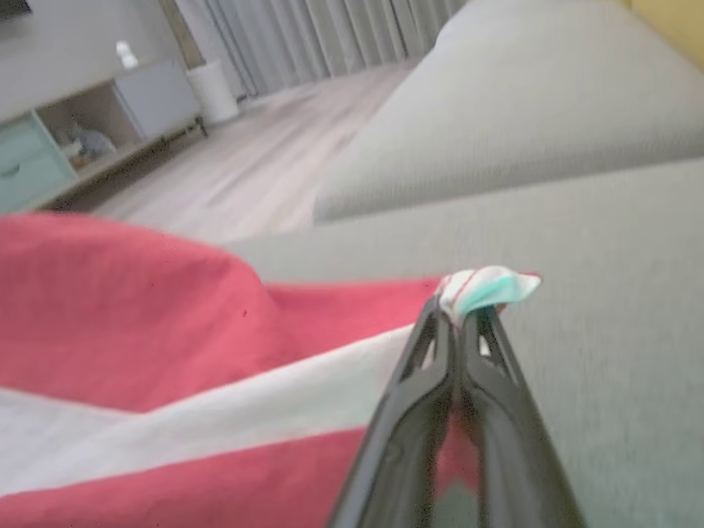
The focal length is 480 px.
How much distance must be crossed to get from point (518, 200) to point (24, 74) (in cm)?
298.8

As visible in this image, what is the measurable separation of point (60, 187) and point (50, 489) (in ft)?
8.261

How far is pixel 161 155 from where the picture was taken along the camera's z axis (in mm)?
3165

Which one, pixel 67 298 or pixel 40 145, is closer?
pixel 67 298

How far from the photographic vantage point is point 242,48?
3943 mm

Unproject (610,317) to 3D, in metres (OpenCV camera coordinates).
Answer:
(0.124, 0.026, 0.211)

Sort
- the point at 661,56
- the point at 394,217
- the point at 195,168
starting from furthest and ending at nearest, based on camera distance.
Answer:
the point at 195,168
the point at 661,56
the point at 394,217

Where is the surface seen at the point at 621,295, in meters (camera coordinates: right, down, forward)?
(0.136, 0.016, 0.220)

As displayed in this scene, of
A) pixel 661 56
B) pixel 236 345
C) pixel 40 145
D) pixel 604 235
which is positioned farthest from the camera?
pixel 40 145

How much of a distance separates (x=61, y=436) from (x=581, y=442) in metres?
0.171

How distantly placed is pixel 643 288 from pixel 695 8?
699 mm

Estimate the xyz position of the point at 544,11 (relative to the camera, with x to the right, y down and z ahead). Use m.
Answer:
(0.500, -0.669, 1.176)

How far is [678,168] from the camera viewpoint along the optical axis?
320mm

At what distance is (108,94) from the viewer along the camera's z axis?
268.2 cm

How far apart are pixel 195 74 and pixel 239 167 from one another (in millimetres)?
1316

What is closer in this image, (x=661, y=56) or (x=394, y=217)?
(x=394, y=217)

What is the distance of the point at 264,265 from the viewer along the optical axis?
0.401 m

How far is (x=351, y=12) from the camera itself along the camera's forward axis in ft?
11.560

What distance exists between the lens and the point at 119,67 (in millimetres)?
3127

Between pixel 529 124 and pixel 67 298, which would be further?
pixel 529 124

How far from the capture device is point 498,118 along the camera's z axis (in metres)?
0.586

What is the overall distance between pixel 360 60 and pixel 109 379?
3.864 metres

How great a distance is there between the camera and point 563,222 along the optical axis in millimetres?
301
